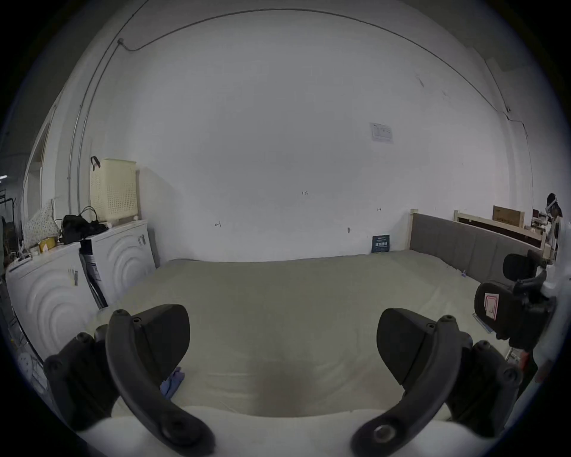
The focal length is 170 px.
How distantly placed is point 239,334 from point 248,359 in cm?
11.2

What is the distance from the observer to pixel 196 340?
43.3 cm

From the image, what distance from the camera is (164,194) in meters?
1.109

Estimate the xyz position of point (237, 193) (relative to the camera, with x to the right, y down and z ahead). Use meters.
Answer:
(-0.343, -0.251, 1.140)

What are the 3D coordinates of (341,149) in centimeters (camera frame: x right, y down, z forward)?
(41.0, -58.4, 110.6)

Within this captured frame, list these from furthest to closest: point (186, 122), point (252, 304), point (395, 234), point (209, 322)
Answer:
1. point (395, 234)
2. point (186, 122)
3. point (252, 304)
4. point (209, 322)

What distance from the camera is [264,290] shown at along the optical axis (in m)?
0.771

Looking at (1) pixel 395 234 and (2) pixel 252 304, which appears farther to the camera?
(1) pixel 395 234

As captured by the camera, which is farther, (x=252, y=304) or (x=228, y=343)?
(x=252, y=304)

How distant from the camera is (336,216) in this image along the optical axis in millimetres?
1200

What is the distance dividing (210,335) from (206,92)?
1583 millimetres

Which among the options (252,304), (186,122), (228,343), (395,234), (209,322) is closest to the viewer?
(228,343)

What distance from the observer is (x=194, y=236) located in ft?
3.893

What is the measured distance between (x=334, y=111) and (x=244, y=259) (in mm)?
1323

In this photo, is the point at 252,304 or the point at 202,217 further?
the point at 202,217

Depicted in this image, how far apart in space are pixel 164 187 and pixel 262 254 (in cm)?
96.2

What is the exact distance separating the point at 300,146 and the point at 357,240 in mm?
824

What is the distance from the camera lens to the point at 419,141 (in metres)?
1.091

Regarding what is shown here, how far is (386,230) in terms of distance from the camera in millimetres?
1237

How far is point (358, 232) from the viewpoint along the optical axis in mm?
1231

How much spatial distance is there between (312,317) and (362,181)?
102.7cm

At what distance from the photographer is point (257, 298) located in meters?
0.706

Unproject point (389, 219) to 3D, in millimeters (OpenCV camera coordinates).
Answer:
(850, -78, 1220)
